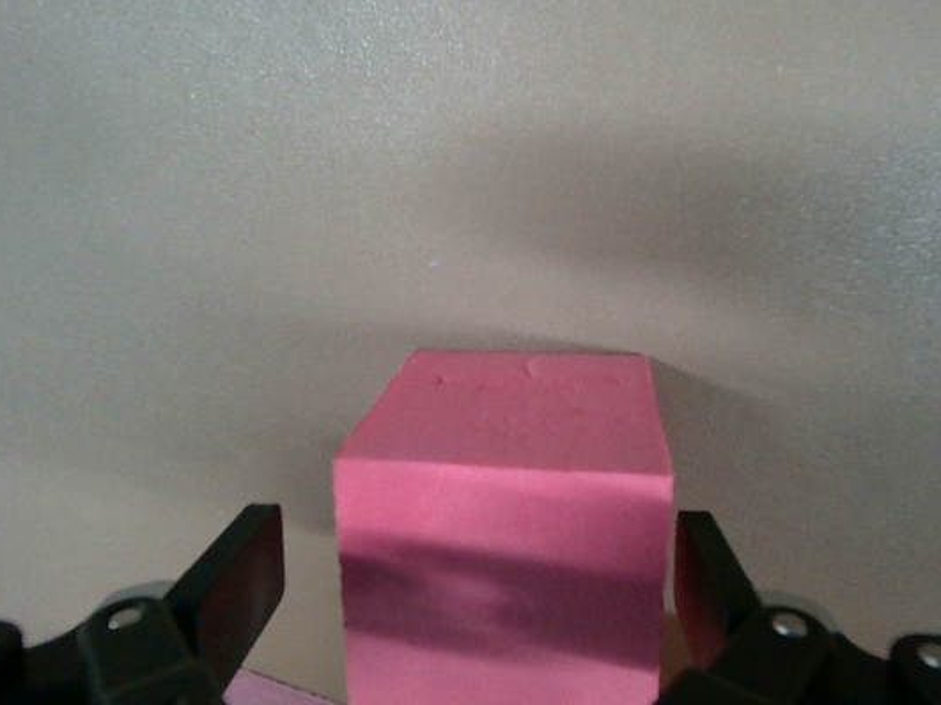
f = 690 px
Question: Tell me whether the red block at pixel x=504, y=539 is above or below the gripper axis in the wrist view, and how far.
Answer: 0.022 metres up

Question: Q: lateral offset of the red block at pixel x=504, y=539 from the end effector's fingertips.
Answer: 0.007 metres to the right

